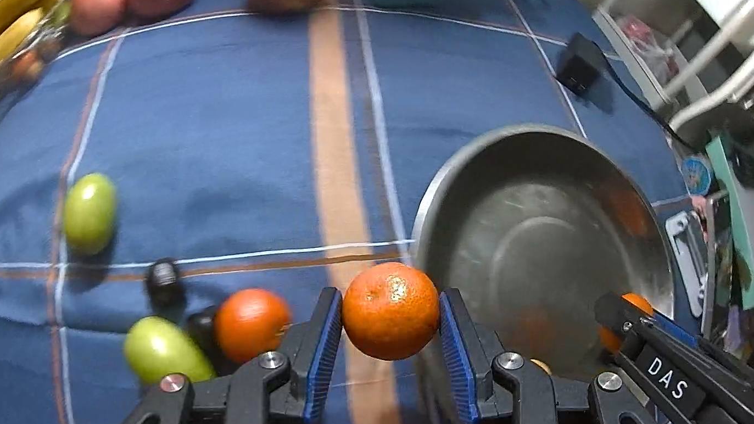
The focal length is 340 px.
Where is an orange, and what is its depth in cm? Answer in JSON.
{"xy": [391, 302], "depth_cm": 11.0}
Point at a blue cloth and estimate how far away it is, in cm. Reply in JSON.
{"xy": [193, 109], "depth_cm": 20.7}
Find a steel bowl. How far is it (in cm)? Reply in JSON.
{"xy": [528, 221], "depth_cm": 22.9}
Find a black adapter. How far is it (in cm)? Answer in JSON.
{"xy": [580, 62], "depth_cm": 27.2}
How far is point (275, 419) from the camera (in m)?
0.07
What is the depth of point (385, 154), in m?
0.22
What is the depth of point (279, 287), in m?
0.18
